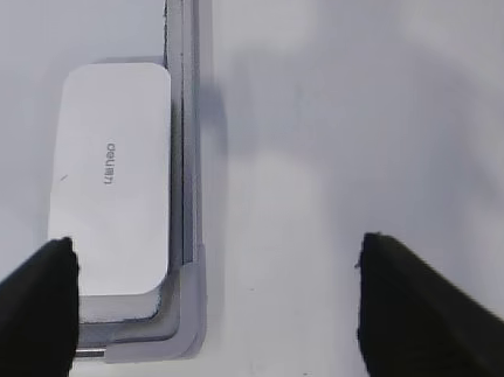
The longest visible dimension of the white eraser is 5.1 in.
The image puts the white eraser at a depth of 11.8 in.
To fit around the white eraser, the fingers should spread 2.4 in.
